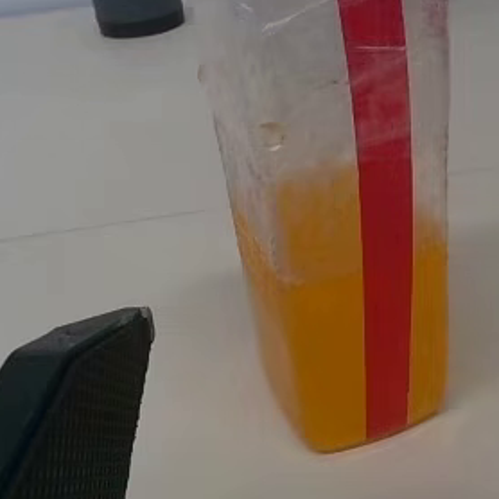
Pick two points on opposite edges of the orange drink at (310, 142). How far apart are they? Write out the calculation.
Real size ≈ 5.1 cm
Endpoints: (218, 144), (448, 141)
Size in pixels = √((448 - 218)² + (144 - 141)²) = 230 px
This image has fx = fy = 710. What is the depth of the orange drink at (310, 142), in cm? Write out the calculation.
Distance = focal length · real size / size in pixels = 710 · 5.1 / 230 = 15.7 cm
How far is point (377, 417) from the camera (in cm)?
18.2
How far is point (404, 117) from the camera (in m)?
0.14
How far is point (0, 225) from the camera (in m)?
0.30
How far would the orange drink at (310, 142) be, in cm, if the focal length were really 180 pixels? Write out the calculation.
Distance = focal length · real size / size in pixels = 180 · 5.1 / 230 = 4.0 cm
